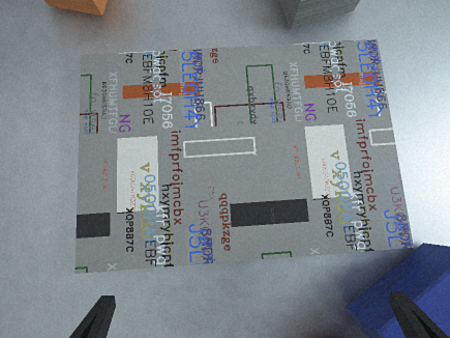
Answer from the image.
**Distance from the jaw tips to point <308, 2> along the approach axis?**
Depth-wise, along the approach, point <308, 2> lies in front of the fingers by 15.5 centimetres.

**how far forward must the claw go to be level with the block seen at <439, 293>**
Only counting the approach direction, the block seen at <439, 293> is forward of the fingertip plane by 4.2 centimetres.

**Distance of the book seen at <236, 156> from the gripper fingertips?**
From the fingertips, the distance to the book seen at <236, 156> comes to 11.6 centimetres.

